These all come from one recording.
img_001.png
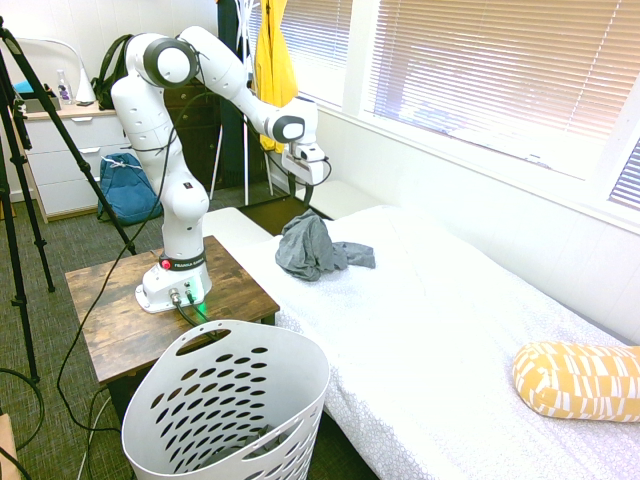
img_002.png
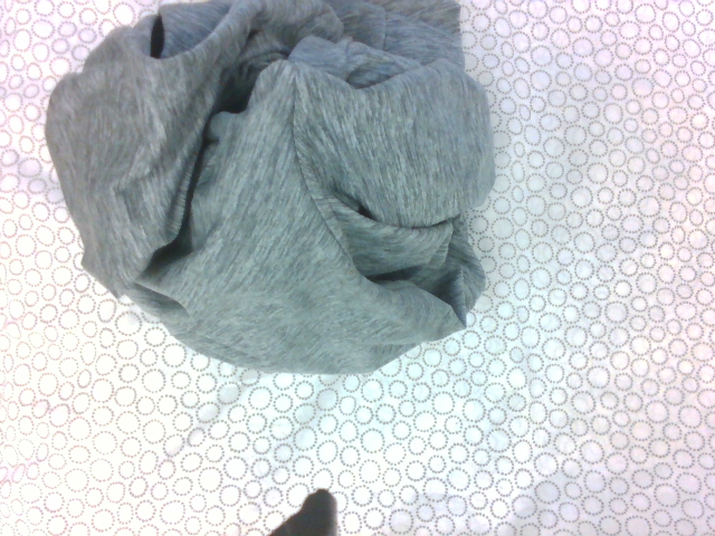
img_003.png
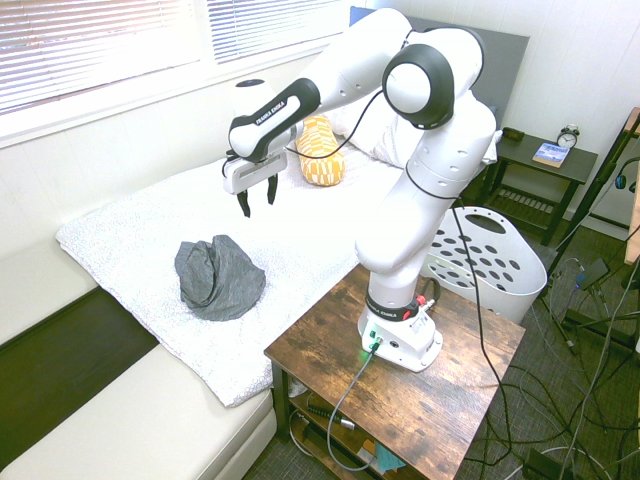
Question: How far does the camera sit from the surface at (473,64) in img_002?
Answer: About 41 cm.

